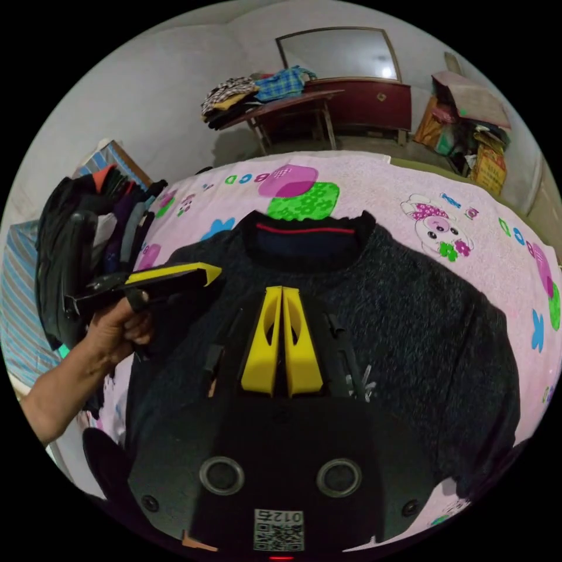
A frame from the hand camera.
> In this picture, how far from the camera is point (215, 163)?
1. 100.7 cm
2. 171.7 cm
2. 171.7 cm
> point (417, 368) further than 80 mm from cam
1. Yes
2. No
1. Yes
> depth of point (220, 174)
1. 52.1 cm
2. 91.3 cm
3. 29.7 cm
1. 52.1 cm
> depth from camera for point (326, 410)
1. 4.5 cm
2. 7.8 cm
1. 4.5 cm
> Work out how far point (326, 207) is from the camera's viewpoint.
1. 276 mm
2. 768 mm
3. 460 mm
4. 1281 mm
1. 276 mm
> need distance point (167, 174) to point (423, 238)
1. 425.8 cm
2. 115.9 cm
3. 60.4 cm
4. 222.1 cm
4. 222.1 cm
